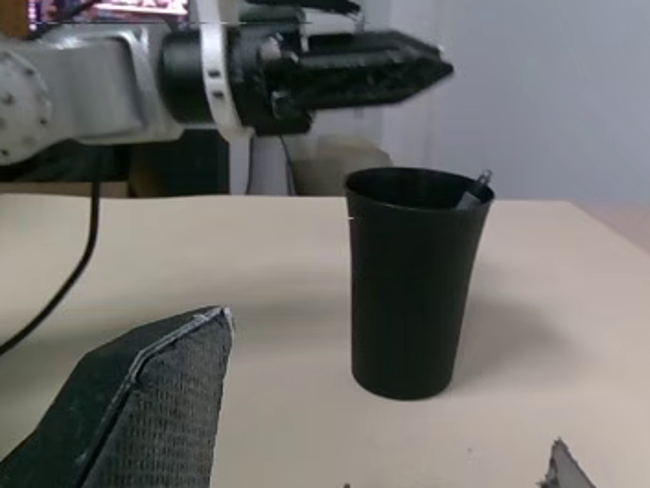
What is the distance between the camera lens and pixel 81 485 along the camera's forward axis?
0.207 feet

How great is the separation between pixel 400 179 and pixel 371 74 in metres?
0.087

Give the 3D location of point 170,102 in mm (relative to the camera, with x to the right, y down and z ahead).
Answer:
(-76, -71, 384)

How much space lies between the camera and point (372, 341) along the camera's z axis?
0.399m

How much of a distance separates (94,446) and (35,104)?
0.323 meters

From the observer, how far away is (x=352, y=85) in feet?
1.185

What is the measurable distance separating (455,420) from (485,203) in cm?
12.0

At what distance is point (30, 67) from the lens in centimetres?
35.5

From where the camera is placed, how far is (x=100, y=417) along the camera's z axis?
69 millimetres

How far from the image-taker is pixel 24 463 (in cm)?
6.6

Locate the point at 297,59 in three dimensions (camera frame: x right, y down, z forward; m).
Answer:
(-0.012, -0.089, 0.362)

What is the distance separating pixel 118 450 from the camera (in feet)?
0.224

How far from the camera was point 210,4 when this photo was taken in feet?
1.227

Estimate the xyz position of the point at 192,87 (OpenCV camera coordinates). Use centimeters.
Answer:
(-6.4, -7.7, 37.7)

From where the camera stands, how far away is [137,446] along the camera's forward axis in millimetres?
72

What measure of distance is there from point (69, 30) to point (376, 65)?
15.3 centimetres
